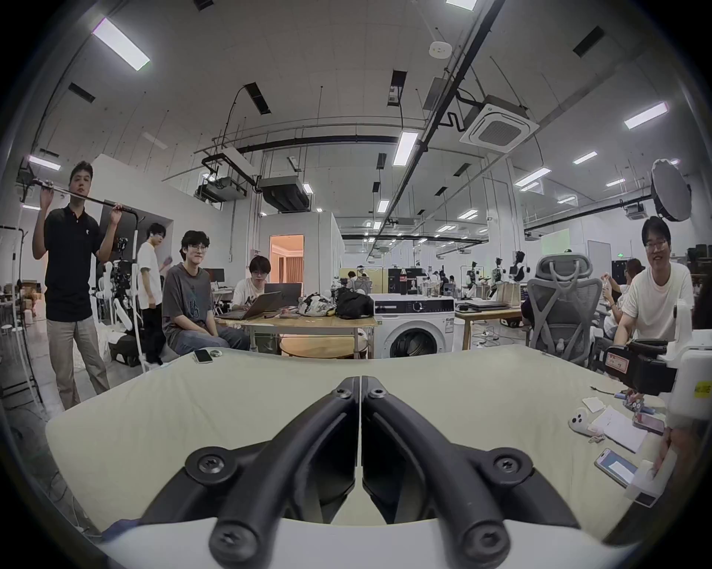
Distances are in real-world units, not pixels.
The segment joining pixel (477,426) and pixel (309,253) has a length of 6.19 m.
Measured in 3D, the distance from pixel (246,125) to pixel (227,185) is 1.79 m.
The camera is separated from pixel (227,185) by 4.28 m.
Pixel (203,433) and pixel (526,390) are 1.05 m apart.
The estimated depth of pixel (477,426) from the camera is 0.44 m.
